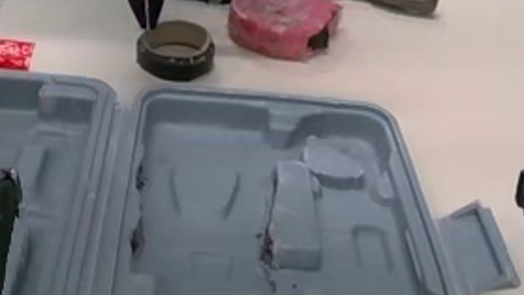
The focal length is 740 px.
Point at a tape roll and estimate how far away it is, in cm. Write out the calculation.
Location: (175, 51)
Edge pixels: (138, 51), (215, 51)
Span in pixels = 215 - 138 = 77 px
Real span ≈ 4.0 cm
Distance from the camera = focal length × real span / span in pixels = 740 × 4.0 / 77 = 38.4 cm
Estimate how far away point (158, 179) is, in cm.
30.3
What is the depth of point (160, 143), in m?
0.323
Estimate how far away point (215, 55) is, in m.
0.400
